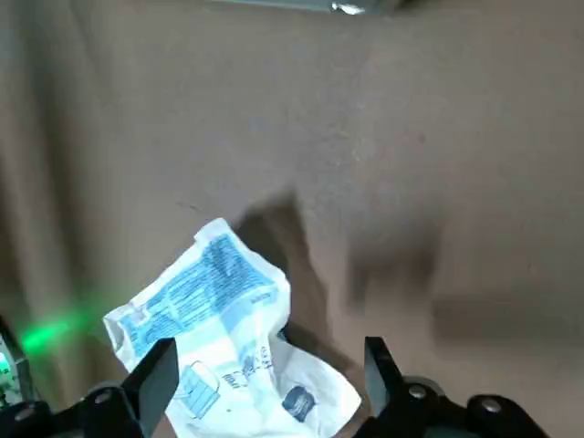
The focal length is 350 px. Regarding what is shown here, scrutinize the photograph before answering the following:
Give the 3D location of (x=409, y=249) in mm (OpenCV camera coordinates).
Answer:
(50, 13, 152)

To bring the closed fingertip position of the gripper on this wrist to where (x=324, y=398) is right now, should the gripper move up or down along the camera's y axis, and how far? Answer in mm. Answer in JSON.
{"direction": "down", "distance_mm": 38}

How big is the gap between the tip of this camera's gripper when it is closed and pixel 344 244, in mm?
56

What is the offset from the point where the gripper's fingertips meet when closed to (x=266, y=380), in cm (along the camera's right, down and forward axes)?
(-0.6, 3.5, 4.3)

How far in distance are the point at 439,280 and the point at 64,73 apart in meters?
0.30

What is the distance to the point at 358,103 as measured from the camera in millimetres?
146

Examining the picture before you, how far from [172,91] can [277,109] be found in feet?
0.25

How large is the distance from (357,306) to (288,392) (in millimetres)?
62

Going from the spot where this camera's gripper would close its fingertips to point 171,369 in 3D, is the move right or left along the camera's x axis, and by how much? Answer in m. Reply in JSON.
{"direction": "left", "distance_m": 0.038}

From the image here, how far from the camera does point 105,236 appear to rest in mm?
307

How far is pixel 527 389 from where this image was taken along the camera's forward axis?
0.14 metres

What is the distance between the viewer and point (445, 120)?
0.424ft

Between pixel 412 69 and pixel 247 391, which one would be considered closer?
pixel 412 69

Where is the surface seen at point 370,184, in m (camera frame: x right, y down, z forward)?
(0.034, -0.016, 0.153)

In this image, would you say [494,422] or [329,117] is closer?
[494,422]

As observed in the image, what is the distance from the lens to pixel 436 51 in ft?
0.41

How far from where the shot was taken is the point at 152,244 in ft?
0.88

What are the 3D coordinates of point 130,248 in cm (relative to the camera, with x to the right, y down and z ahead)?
(-13.4, 2.3, 28.8)

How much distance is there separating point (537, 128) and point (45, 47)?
13.00 inches

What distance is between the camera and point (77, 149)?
0.29 metres

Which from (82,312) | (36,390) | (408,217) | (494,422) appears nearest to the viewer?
(494,422)

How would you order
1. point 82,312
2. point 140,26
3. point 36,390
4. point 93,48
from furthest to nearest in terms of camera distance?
point 36,390 > point 82,312 > point 93,48 > point 140,26

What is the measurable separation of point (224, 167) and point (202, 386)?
155 millimetres

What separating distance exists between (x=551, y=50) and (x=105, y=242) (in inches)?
12.80

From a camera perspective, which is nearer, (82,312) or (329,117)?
(329,117)

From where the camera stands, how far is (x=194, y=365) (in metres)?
0.24

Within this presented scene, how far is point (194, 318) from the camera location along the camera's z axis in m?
0.23
